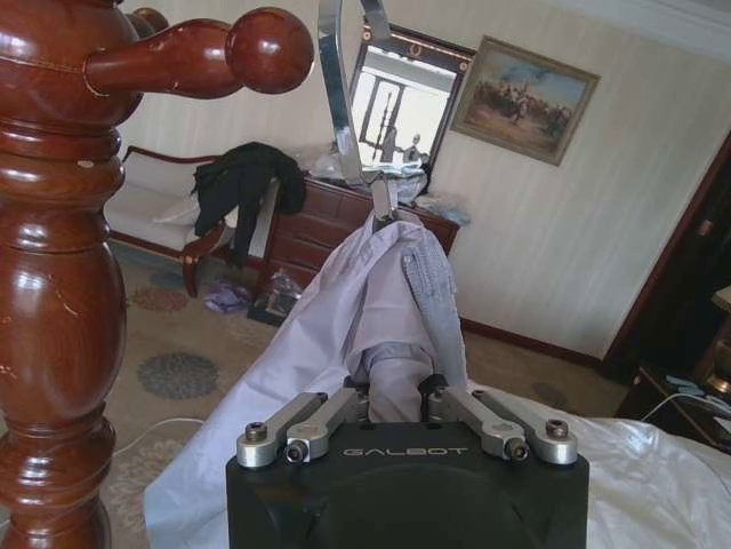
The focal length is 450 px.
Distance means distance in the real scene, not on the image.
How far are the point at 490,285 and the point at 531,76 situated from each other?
1.50 metres

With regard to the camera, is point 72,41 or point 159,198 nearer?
point 72,41

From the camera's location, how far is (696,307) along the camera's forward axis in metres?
3.14

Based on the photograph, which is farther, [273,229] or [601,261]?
[601,261]

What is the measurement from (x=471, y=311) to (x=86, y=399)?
3.44 meters

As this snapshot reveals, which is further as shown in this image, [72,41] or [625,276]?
[625,276]

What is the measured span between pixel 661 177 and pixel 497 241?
120.9cm

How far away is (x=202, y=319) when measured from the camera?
263.4cm

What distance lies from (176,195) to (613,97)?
10.265ft

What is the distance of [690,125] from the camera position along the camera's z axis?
303.1 cm

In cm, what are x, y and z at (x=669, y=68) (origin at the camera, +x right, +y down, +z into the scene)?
(198.1, -139.2, 292.5)

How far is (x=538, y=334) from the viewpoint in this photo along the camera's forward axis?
11.857 feet

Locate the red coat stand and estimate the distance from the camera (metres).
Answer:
[56, 287], 0.255 metres

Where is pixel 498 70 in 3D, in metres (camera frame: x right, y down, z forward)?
(0.871, -1.398, 2.979)

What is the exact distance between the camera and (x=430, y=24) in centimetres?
292.2

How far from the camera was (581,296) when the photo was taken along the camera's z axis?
3.49m

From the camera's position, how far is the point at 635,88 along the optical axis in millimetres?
2977

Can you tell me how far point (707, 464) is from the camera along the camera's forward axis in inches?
55.60
